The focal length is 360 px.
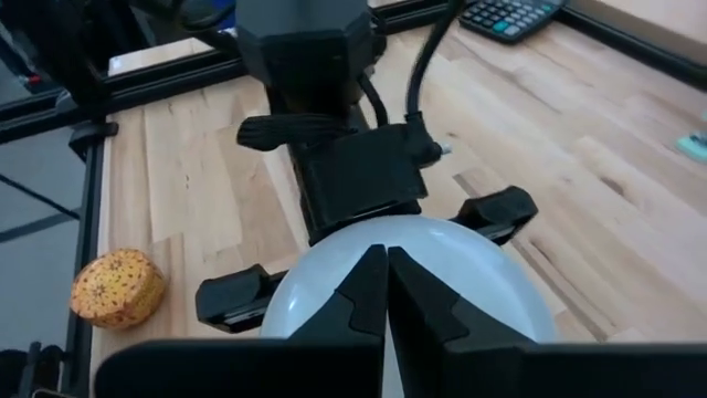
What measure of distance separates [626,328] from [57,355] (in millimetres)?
350

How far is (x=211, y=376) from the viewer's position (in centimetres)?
3.5

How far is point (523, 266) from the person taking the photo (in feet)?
0.812

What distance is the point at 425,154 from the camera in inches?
5.94

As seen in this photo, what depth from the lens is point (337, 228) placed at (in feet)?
0.455

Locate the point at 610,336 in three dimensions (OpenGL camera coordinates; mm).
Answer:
(156, -85, -219)

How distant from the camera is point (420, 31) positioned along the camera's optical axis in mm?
409

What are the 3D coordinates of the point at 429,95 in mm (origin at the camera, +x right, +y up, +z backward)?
(70, 100, -347)

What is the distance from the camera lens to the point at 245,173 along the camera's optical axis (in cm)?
30.6

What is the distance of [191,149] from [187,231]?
0.291 ft

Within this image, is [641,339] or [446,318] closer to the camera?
[446,318]

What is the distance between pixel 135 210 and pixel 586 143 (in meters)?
0.381

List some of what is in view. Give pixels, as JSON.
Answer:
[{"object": "lightbulb", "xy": [467, 265]}]

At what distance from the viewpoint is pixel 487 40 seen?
39.1cm

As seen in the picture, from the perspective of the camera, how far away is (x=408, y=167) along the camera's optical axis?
0.143 m

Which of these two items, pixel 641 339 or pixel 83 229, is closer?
pixel 641 339

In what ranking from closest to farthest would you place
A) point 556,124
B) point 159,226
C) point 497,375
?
point 497,375 → point 159,226 → point 556,124

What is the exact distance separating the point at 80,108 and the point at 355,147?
1.086 ft
